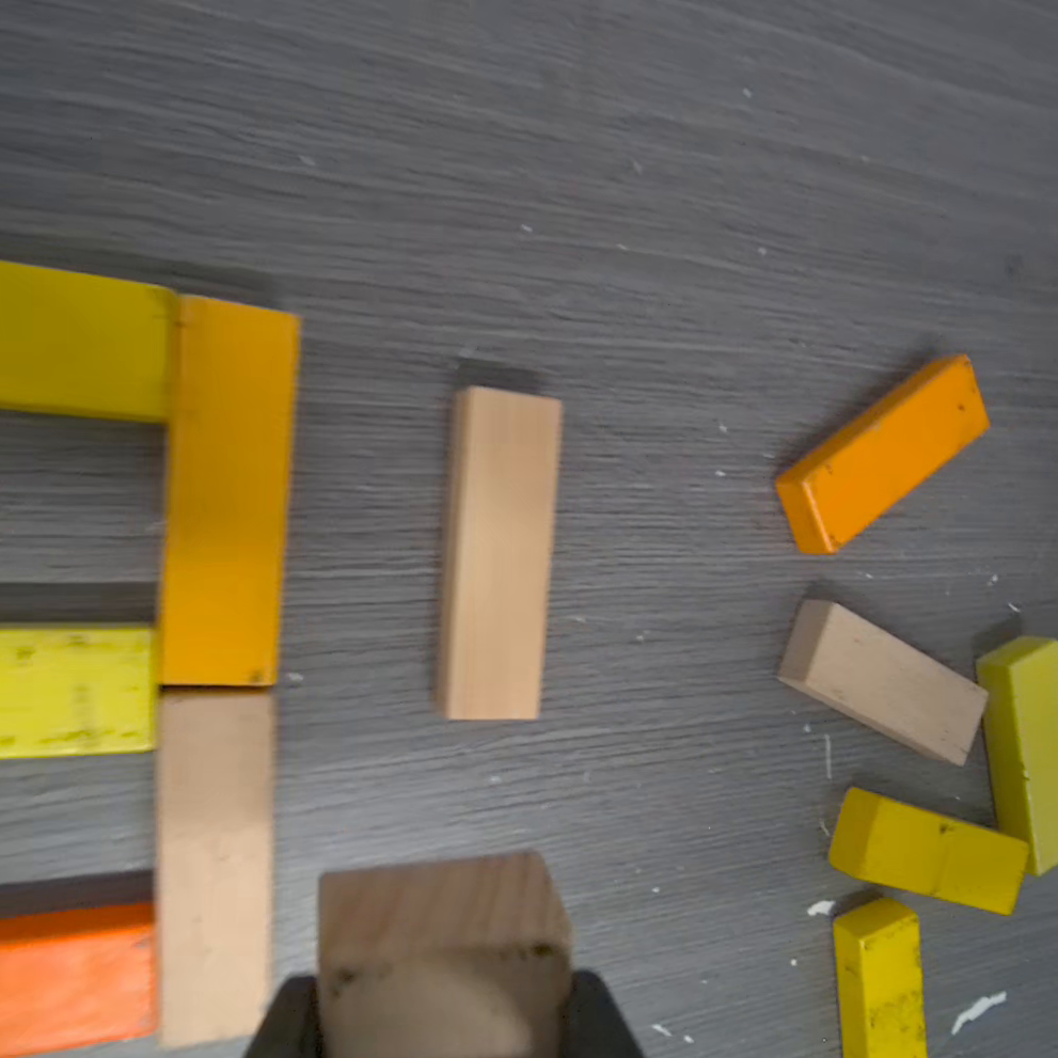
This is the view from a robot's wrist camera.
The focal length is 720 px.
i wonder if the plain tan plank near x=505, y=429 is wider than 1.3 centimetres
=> Yes.
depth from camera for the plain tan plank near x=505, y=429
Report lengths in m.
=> Maybe 0.206 metres.
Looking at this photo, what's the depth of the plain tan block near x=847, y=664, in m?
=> Its depth is about 0.258 metres.
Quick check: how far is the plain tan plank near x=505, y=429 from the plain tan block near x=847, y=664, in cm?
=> Close to 15.4 centimetres.
